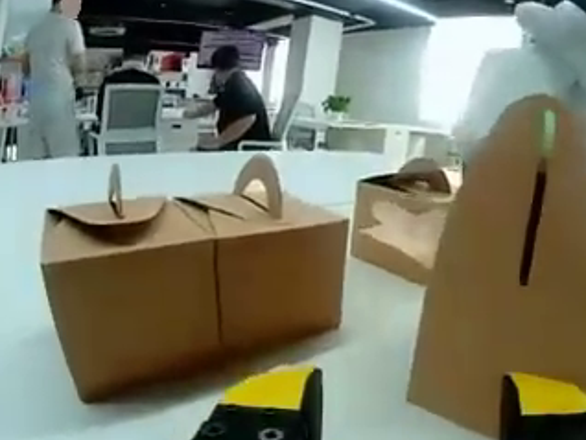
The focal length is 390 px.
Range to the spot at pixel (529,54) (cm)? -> 12.7 cm.
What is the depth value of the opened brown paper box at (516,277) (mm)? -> 142 mm.
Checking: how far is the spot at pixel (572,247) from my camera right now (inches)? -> 4.8 in.
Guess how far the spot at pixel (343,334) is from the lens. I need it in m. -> 0.270 m.
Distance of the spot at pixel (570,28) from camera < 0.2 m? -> Yes.
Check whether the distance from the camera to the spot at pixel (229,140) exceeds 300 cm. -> No.
